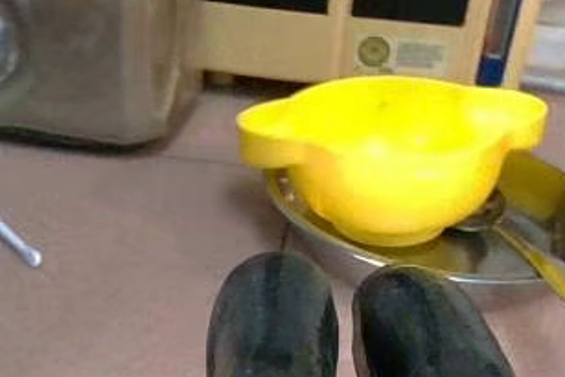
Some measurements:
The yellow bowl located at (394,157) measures 0.110m across.
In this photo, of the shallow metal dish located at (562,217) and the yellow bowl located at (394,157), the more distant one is the shallow metal dish.
